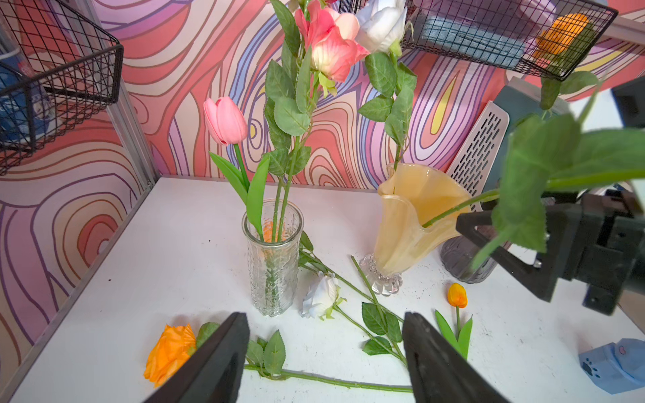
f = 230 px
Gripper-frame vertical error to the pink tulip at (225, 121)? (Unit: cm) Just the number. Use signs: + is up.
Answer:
5.3
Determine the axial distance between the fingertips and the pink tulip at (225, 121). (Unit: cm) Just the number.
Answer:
15.8
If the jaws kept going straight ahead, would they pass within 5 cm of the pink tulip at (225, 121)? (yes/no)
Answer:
no
